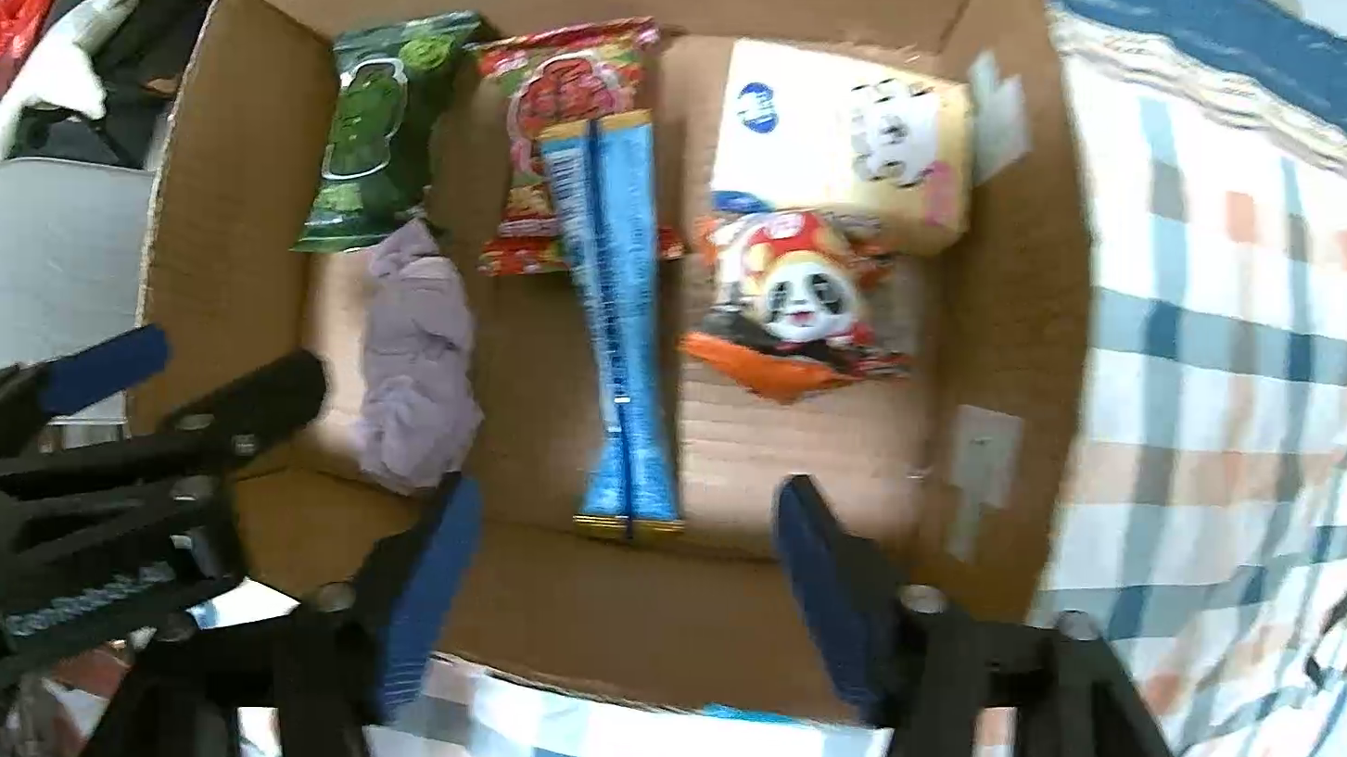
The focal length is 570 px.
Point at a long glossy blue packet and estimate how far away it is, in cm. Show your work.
Location: (620, 320)
Opposite edges: (594, 121), (633, 535)
Size in pixels = sqrt((633 - 594)^2 + (535 - 121)^2) = 416 px
Actual size ≈ 17.2 cm
Depth = focal length * actual size / size in pixels = 570 * 17.2 / 416 = 23.6 cm
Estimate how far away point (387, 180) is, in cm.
22.6
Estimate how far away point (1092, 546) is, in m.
0.197
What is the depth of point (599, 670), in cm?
14.4
